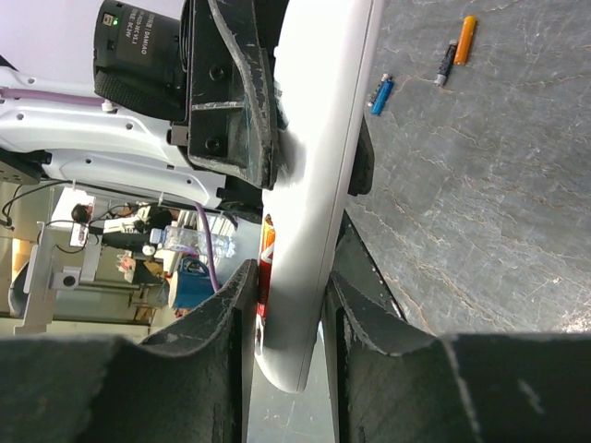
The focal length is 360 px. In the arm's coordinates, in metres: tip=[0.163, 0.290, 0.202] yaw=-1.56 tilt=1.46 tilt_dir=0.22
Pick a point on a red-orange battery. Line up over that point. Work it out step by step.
Red-orange battery: at (268, 245)
Going straight down, the gripper lands at: (547, 310)
Error right in the image ~ 0.019 m (as if seen from straight overhead; perspective puts the point's pixel left of the landing spot)
Error up in the image ~ 0.000 m
Image right, in the arm's axes = (cos(yaw), sin(yaw)) = (cos(-1.56), sin(-1.56)) = (0.011, -1.000)
Image up, in the arm's axes = (-sin(yaw), cos(yaw)) = (1.000, 0.011)
Move = error right * image right + error up * image up = 0.019 * (0.011, -1.000) + 0.000 * (1.000, 0.011) = (0.000, -0.019) m
Target = tip + move = (0.163, 0.290) + (0.000, -0.019) = (0.163, 0.271) m
Distance to move = sqrt(0.000**2 + (-0.019)**2) = 0.019 m
Lined up already (within 0.02 m)? 0.019 < 0.02, so yes
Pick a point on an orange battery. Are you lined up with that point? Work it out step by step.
Orange battery: at (468, 27)
Going straight down, the gripper lands at: (547, 310)
Error right in the image ~ 0.015 m (as if seen from straight overhead; perspective puts the point's pixel left of the landing spot)
Error up in the image ~ 0.258 m
Image right, in the arm's axes = (cos(yaw), sin(yaw)) = (cos(-1.56), sin(-1.56)) = (0.011, -1.000)
Image up, in the arm's axes = (-sin(yaw), cos(yaw)) = (1.000, 0.011)
Move = error right * image right + error up * image up = 0.015 * (0.011, -1.000) + 0.258 * (1.000, 0.011) = (0.258, -0.012) m
Target = tip + move = (0.163, 0.290) + (0.258, -0.012) = (0.421, 0.278) m
Distance to move = sqrt(0.258**2 + (-0.012)**2) = 0.258 m
Lined up (within 0.02 m)? 0.258 >= 0.02, so no
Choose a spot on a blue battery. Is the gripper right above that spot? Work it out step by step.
Blue battery: at (386, 87)
Going straight down, the gripper lands at: (547, 310)
Error right in the image ~ -0.094 m
Error up in the image ~ 0.283 m
Image right, in the arm's axes = (cos(yaw), sin(yaw)) = (cos(-1.56), sin(-1.56)) = (0.011, -1.000)
Image up, in the arm's axes = (-sin(yaw), cos(yaw)) = (1.000, 0.011)
Move = error right * image right + error up * image up = -0.094 * (0.011, -1.000) + 0.283 * (1.000, 0.011) = (0.282, 0.097) m
Target = tip + move = (0.163, 0.290) + (0.282, 0.097) = (0.445, 0.387) m
Distance to move = sqrt(0.282**2 + 0.097**2) = 0.298 m
Lined up (within 0.02 m)? 0.298 >= 0.02, so no
